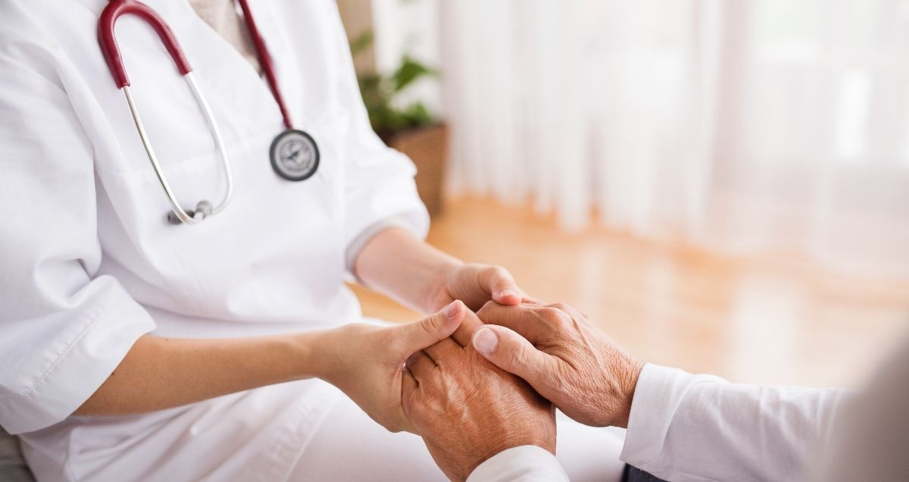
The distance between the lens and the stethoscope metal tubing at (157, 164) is 87.2cm.
